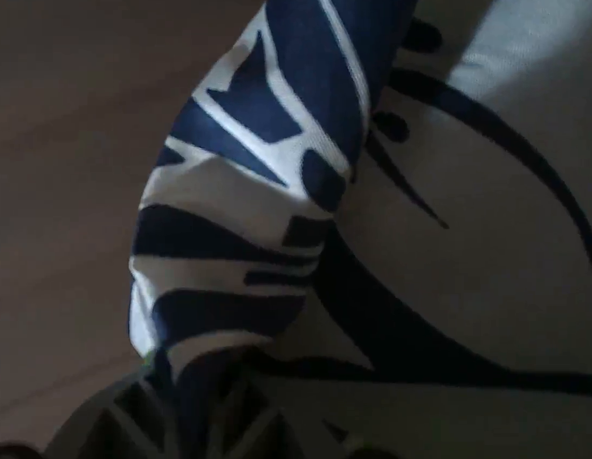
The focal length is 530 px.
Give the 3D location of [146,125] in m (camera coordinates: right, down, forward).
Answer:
(-0.240, -0.173, 0.837)

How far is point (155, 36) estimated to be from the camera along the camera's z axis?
2.567ft

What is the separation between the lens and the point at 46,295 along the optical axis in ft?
2.88

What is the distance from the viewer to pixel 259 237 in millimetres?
113

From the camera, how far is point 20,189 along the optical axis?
0.78 meters

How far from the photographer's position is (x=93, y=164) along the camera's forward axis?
2.691 feet

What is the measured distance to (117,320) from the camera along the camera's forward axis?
973 mm

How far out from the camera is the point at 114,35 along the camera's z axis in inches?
29.47

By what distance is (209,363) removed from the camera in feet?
0.32

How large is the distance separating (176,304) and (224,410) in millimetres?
25

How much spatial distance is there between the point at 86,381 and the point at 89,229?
340 mm

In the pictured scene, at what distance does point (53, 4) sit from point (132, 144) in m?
0.25

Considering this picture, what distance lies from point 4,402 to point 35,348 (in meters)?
0.14

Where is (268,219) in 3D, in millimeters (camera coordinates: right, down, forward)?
(-5, -2, 114)

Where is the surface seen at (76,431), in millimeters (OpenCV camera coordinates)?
(-36, 35, 83)

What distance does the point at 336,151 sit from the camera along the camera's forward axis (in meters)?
0.12

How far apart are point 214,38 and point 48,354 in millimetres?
654

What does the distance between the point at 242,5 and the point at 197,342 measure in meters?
0.83
